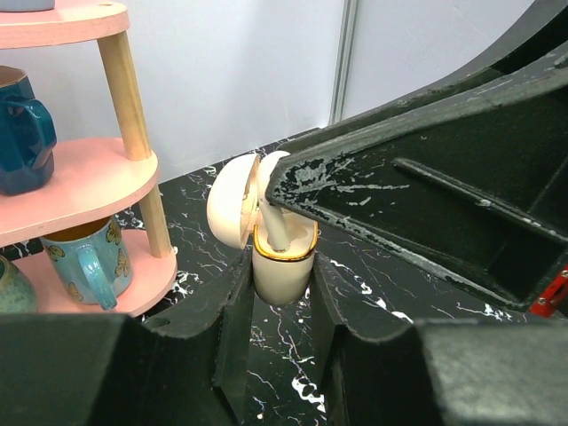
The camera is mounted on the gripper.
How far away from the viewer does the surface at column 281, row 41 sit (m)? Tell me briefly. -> 0.777 m.
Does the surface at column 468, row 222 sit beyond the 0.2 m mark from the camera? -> no
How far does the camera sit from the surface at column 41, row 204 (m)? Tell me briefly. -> Somewhere near 0.351 m.
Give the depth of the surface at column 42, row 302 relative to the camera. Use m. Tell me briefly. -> 0.450 m from the camera.
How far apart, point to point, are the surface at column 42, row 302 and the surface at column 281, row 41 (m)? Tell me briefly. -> Looks like 0.680 m.
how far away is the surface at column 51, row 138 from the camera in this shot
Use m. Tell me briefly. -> The surface at column 51, row 138 sits about 0.319 m away.
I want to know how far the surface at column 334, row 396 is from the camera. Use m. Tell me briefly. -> Looks like 0.076 m.
